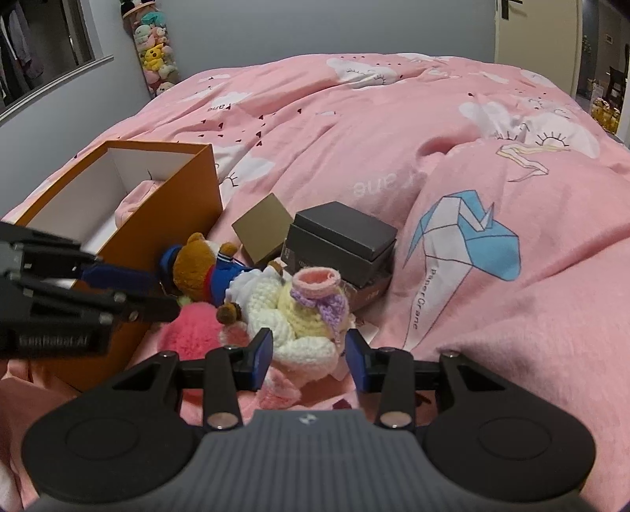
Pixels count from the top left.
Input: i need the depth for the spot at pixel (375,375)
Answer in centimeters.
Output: about 9.1 cm
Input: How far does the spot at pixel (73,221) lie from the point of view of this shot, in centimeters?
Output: about 34.2 cm
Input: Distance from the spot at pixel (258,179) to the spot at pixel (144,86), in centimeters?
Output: about 220.8 cm
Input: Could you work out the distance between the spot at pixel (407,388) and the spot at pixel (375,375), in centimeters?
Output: about 2.0 cm
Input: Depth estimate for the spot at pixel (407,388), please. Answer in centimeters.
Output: about 7.2 cm
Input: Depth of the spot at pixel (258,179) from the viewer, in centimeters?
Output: about 40.5 cm
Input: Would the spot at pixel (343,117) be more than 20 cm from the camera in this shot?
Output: yes
